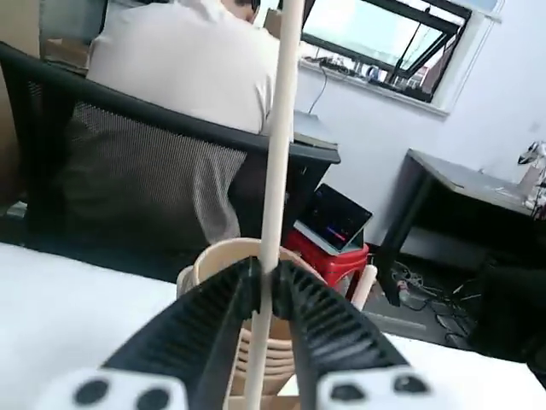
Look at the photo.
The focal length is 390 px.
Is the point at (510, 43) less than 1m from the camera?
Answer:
no
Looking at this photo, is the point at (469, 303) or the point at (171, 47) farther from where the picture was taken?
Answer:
Farther: the point at (469, 303)
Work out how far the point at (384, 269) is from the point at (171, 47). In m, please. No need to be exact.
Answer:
Estimated: 1.73m.
